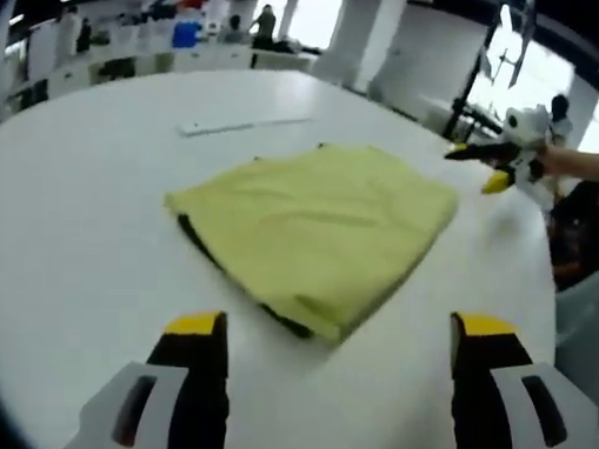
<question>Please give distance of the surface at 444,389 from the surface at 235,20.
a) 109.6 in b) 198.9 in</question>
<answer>b</answer>
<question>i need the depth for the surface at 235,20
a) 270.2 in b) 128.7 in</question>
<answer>b</answer>
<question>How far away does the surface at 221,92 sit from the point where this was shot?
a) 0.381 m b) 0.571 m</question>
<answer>b</answer>
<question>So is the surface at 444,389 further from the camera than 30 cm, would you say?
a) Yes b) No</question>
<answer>b</answer>
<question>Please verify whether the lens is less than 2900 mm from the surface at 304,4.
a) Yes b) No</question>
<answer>b</answer>
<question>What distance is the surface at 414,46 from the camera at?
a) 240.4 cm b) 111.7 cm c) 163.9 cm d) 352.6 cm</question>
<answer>d</answer>
